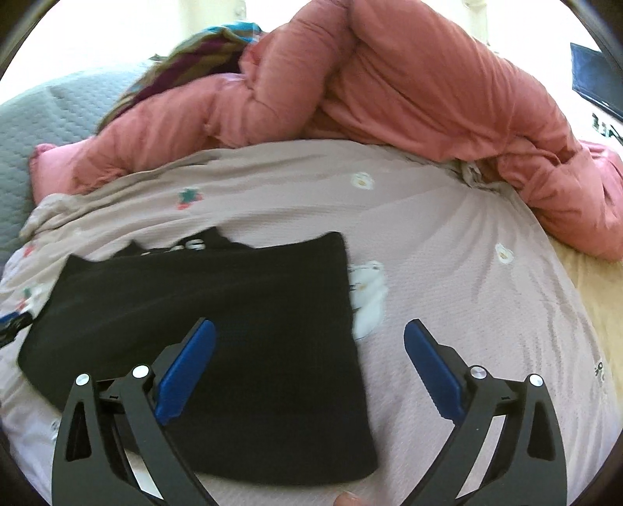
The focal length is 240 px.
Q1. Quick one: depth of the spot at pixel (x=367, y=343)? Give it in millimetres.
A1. 179 millimetres

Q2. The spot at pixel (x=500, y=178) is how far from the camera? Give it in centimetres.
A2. 32.4 centimetres

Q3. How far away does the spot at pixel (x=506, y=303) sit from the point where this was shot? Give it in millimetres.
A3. 178 millimetres

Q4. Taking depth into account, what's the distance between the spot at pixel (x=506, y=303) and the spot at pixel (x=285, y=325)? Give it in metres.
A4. 0.220 metres

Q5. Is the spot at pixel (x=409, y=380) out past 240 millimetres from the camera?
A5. No

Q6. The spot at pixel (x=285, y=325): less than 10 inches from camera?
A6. Yes

